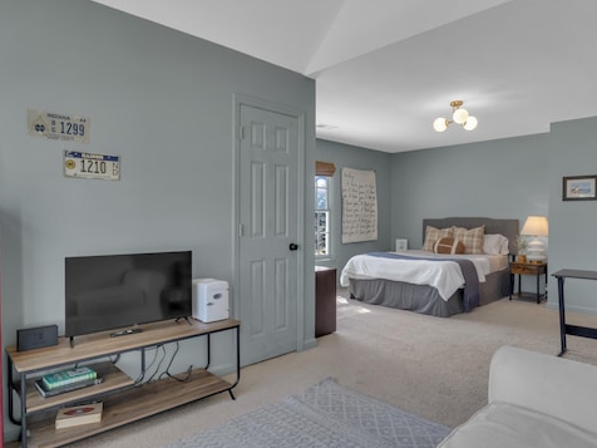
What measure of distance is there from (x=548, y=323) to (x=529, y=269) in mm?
1307

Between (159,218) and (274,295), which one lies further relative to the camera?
(274,295)

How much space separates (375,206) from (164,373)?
218 inches

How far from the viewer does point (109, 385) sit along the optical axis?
7.27ft

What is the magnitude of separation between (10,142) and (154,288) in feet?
3.71

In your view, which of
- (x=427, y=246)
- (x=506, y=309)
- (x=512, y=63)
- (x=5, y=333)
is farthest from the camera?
(x=427, y=246)

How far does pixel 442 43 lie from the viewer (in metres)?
3.05

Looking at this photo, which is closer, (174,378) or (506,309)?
(174,378)

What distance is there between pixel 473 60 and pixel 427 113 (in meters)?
1.61

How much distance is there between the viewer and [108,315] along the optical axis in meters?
2.39

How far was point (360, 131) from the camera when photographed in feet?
19.7

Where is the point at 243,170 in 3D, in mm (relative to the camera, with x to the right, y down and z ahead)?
(-440, -435, 3285)

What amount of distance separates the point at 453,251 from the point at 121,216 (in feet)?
17.1

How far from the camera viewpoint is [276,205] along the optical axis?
3.53 meters

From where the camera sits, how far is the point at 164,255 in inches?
103

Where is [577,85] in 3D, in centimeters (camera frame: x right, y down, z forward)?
(272, -134, 389)

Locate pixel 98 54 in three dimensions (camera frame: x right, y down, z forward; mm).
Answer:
(-1244, -1054, 2561)

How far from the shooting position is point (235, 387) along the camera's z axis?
2.87 metres

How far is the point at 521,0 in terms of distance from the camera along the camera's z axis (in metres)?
2.48

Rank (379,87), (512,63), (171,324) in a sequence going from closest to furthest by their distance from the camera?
(171,324), (512,63), (379,87)

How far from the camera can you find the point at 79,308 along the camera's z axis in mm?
2288

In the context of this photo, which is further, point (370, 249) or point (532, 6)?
point (370, 249)

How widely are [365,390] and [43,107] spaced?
2.74 metres
